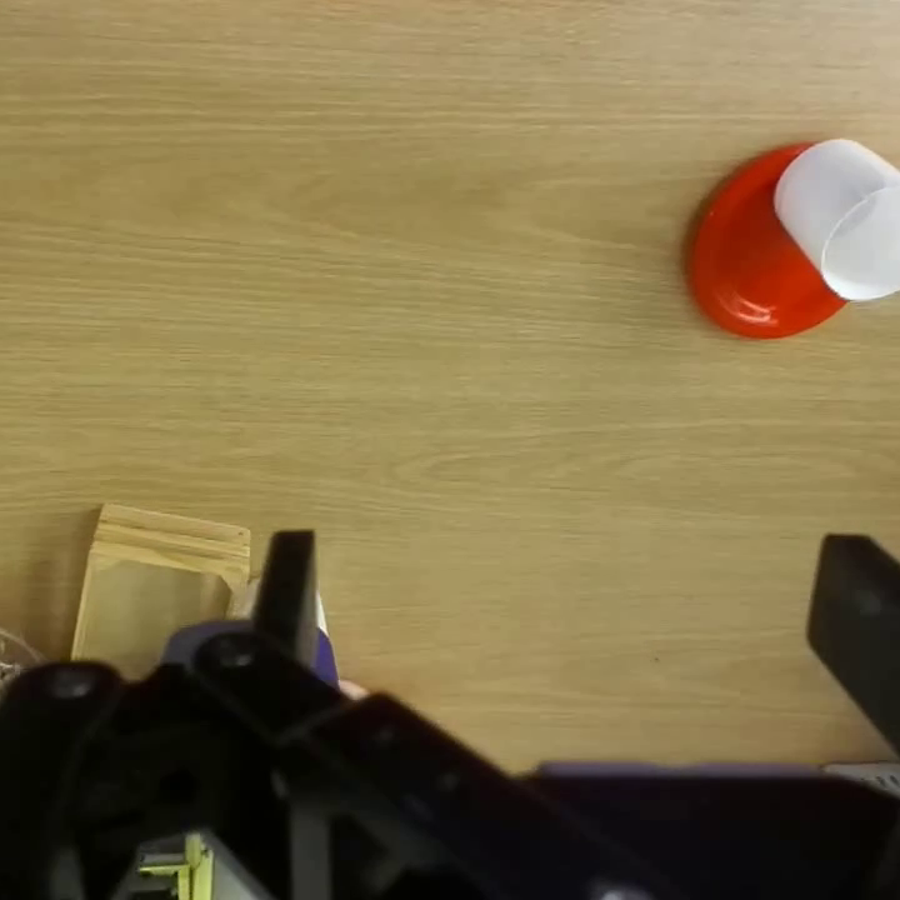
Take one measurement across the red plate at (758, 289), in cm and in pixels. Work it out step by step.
Physical size ≈ 12.5 cm
Edges: (740, 169), (776, 337)
Size in pixels = √((776 - 740)² + (337 - 169)²) = 172 px
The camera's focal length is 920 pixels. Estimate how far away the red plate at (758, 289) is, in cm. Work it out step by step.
Depth = focal length · physical size / size in pixels = 920 · 12.5 / 172 = 66.9 cm
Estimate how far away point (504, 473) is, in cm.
71.0
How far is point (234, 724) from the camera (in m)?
0.10
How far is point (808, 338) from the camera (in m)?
0.68
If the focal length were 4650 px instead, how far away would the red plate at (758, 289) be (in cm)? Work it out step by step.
Depth = focal length · physical size / size in pixels = 4650 · 12.5 / 172 = 337.9 cm
